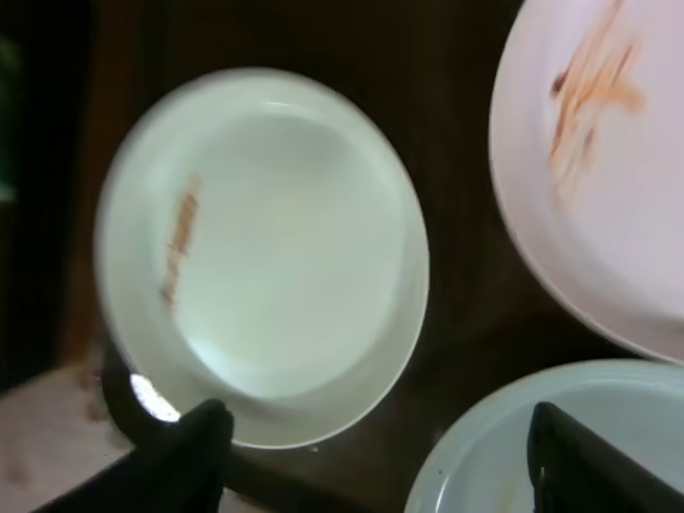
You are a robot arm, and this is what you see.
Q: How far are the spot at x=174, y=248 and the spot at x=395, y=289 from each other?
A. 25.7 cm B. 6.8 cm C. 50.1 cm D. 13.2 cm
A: D. 13.2 cm
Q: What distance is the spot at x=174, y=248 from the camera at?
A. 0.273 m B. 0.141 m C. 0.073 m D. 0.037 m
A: A. 0.273 m
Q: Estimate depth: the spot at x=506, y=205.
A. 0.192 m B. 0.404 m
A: A. 0.192 m
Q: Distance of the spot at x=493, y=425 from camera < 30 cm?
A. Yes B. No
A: A. Yes
